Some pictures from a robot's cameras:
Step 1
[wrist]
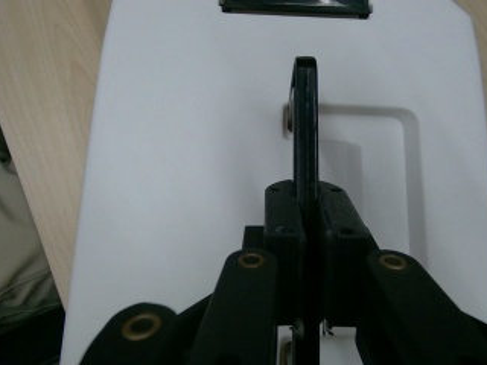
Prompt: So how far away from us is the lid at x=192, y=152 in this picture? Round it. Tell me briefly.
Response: Estimated at 13 cm.

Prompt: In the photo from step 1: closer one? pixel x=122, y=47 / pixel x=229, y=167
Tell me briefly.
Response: Pixel x=229, y=167 is the nearer one.

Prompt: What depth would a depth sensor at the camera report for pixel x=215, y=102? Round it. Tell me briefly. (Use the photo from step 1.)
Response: 14 cm.

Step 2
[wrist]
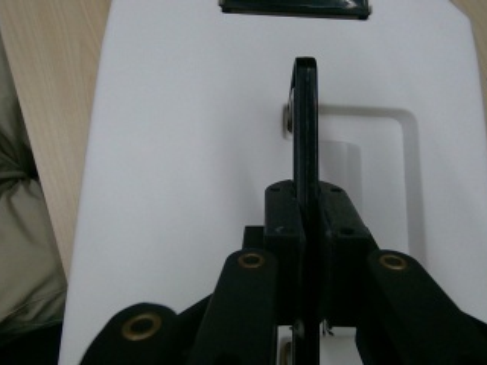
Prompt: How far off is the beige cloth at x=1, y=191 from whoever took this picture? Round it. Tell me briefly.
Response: 41 cm, roughly.

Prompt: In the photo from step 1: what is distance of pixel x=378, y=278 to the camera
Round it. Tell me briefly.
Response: 6 cm, roughly.

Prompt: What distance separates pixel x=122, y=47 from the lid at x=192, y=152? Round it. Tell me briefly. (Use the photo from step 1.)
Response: approx 6 cm

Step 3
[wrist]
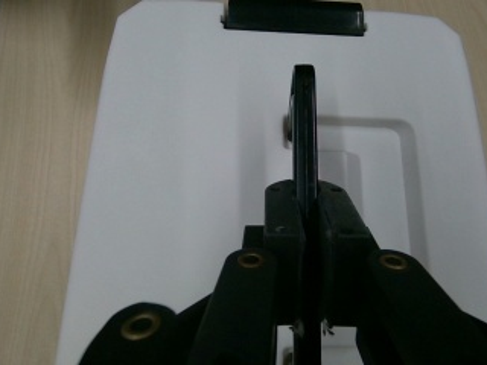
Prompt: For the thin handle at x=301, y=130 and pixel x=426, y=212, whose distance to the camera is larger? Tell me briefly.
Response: Pixel x=426, y=212.

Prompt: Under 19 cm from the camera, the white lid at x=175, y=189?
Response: Yep.

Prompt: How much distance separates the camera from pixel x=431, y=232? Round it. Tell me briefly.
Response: It's 12 cm away.

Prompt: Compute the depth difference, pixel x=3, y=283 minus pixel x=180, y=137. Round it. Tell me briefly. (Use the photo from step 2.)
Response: 22 cm more distance.

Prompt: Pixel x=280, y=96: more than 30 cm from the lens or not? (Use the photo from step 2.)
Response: Nope.

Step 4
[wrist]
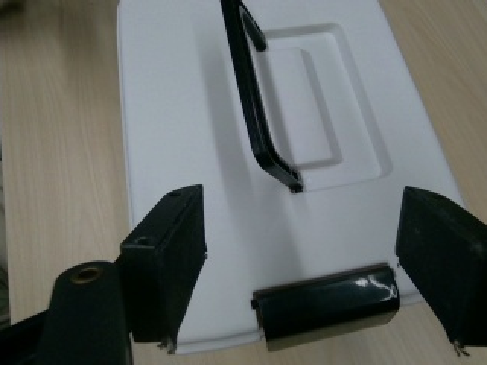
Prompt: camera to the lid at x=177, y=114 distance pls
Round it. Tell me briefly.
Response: 19 cm from the camera.

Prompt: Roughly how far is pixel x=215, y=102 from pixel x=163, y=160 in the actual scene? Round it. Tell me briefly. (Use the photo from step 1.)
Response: 3 cm

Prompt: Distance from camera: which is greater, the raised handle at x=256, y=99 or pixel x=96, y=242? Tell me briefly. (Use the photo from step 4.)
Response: Pixel x=96, y=242 is further away.

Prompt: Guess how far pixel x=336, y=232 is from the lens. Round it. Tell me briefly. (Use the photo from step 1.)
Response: Around 7 cm.

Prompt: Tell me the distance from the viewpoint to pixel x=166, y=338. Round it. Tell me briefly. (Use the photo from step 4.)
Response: That's 7 cm.

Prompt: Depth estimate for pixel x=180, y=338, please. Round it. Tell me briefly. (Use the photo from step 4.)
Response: That's 15 cm.

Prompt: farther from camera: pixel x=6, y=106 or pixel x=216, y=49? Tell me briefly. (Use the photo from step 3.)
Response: Pixel x=6, y=106 is more distant.

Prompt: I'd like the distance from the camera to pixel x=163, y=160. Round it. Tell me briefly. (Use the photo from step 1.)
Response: It's 13 cm away.

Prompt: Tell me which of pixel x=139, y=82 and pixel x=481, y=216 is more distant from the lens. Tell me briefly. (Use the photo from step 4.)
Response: My answer is pixel x=481, y=216.

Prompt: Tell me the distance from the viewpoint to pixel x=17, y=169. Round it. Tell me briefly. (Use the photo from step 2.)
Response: It's 46 cm away.

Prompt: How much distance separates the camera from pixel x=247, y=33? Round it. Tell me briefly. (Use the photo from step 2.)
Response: Roughly 15 cm from the viewpoint.

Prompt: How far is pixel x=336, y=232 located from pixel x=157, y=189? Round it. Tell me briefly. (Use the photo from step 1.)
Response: They're about 8 cm apart.

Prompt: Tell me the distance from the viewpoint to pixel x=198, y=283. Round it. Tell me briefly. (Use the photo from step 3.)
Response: I'd estimate 11 cm.

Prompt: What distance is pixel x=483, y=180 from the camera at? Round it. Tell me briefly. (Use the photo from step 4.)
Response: Looks like 33 cm.

